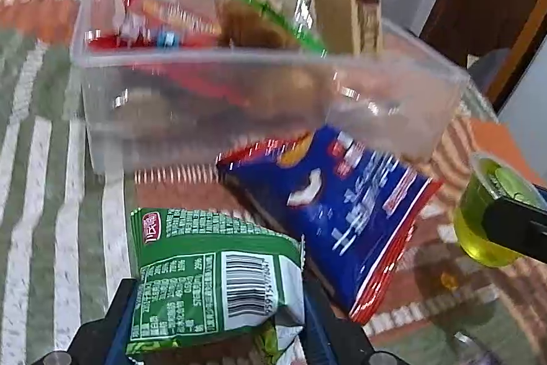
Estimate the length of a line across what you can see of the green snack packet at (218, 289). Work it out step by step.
Physical size ≈ 4.7 cm
Edge pixels: (139, 279), (303, 300)
Apparent size = sqrt((303 - 139)^2 + (300 - 279)^2) = 165 px
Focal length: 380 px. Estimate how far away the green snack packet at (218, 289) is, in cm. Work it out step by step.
Depth = focal length * physical size / apparent size = 380 * 4.7 / 165 = 10.8 cm
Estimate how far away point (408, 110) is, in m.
0.235
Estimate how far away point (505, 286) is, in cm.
18.6
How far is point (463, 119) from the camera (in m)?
0.324
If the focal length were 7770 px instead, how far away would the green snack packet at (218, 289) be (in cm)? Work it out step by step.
Depth = focal length * physical size / apparent size = 7770 * 4.7 / 165 = 221.3 cm
